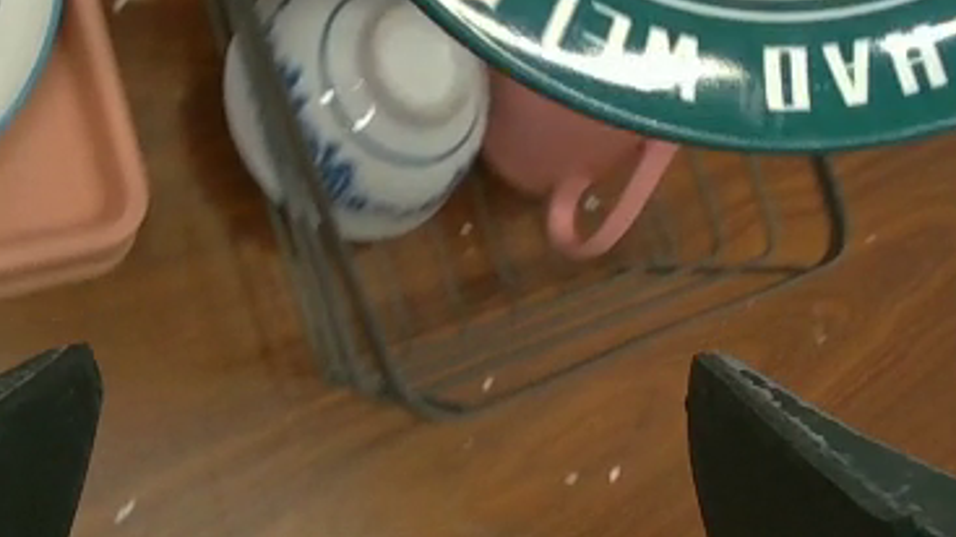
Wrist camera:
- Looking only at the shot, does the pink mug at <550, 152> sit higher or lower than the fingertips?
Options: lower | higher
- higher
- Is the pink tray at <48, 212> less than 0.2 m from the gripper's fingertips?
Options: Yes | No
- No
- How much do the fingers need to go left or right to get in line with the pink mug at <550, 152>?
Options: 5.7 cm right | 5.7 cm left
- 5.7 cm right
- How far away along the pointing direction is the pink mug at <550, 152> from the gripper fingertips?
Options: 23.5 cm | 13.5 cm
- 23.5 cm
